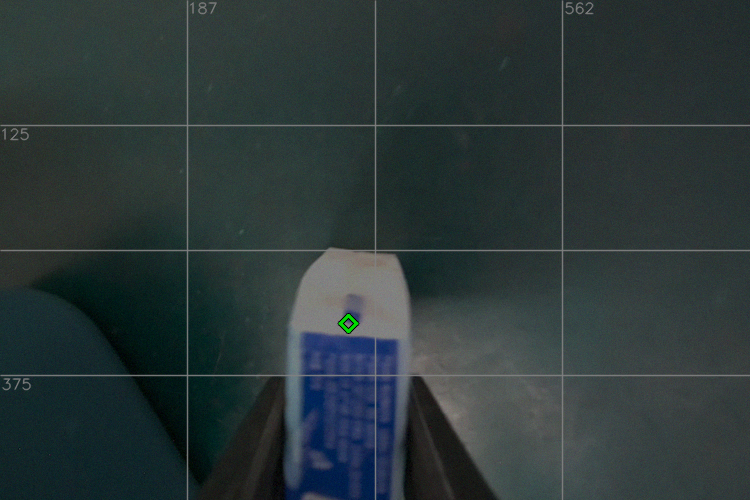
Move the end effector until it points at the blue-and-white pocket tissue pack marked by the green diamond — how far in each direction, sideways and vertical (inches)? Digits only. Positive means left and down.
[-0.1, -1.3]
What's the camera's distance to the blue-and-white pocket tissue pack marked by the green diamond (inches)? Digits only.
3.0
